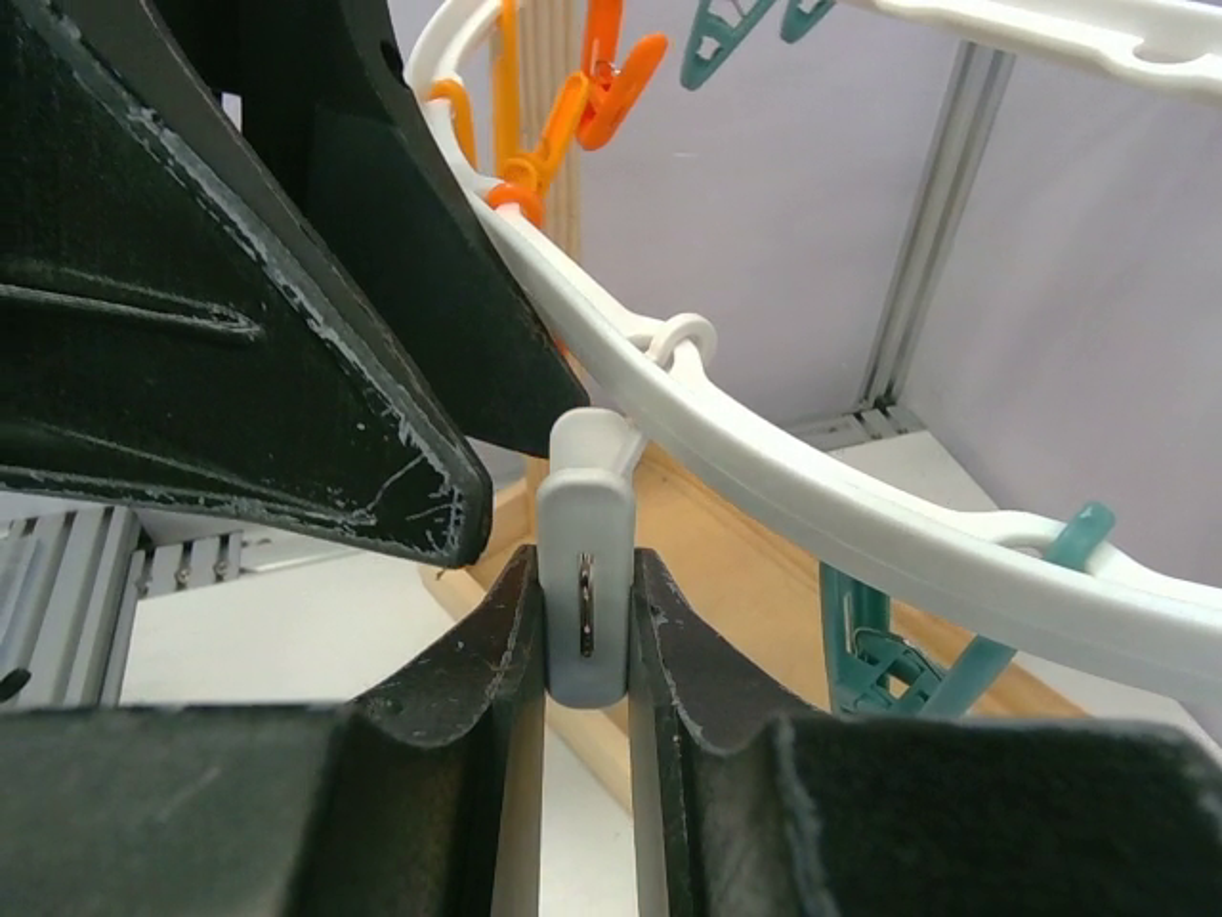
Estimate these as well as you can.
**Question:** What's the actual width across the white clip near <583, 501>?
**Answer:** 0.014 m.

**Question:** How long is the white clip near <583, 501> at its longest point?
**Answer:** 0.048 m.

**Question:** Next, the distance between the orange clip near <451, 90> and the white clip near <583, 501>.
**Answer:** 0.099 m.

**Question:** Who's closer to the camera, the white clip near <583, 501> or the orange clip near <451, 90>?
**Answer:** The white clip.

